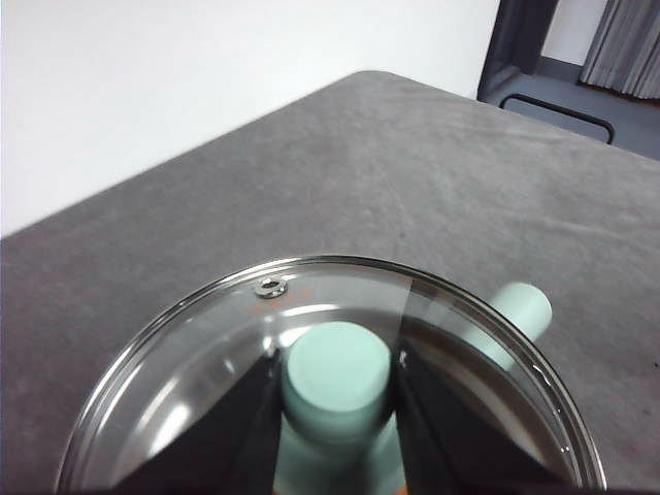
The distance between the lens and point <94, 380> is 33.7 cm.
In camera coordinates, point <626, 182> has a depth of 59.6 cm.
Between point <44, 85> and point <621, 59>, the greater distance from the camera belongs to point <621, 59>.
